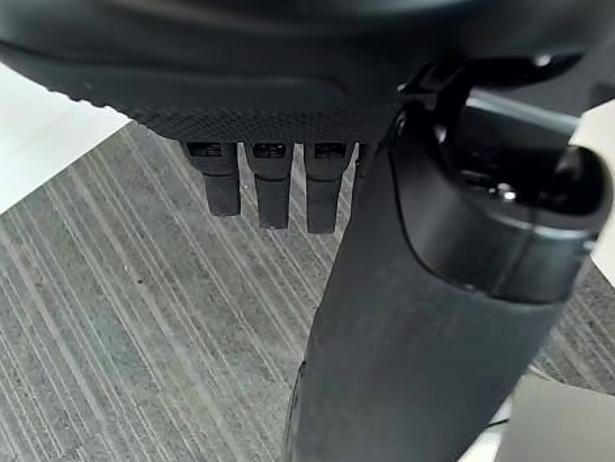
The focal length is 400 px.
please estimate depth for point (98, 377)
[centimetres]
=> 57.8 centimetres
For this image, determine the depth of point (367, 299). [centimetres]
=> 7.0 centimetres
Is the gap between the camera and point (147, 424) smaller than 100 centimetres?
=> yes
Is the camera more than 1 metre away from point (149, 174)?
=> no
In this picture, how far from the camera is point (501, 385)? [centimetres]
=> 6.9 centimetres
